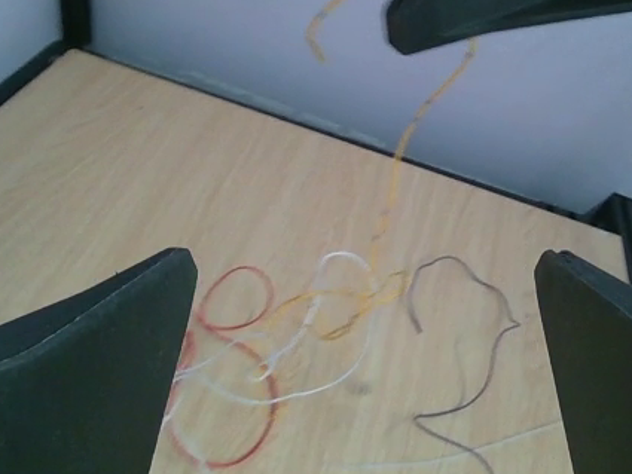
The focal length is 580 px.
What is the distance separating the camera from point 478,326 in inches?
21.79

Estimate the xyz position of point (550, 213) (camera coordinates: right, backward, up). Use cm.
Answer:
(28.5, -68.5, 2.9)

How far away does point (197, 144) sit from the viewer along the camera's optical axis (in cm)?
63.7

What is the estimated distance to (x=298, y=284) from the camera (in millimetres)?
544

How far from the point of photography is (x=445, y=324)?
547mm

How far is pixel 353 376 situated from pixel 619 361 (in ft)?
1.337

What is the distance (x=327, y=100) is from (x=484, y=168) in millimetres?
227

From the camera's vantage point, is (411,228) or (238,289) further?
(411,228)

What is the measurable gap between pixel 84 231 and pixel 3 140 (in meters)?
0.142

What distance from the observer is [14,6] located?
2.107ft

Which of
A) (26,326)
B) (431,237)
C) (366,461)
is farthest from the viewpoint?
(431,237)

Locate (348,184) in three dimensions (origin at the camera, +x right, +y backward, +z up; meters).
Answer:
(0.037, -0.645, 0.058)

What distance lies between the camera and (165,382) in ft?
0.442

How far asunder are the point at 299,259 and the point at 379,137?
0.898ft

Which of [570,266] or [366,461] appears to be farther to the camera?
[366,461]

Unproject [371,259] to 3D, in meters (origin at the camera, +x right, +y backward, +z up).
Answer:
(0.056, -0.581, -0.022)

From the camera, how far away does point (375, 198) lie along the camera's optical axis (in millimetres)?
640

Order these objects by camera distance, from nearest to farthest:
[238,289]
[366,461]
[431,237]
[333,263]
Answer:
[366,461]
[238,289]
[333,263]
[431,237]

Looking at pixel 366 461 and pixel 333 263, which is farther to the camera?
pixel 333 263

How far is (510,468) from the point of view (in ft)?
1.528

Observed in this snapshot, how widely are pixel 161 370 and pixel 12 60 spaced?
2.186 feet

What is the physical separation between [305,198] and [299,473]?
28.1cm

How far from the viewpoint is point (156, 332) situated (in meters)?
0.129
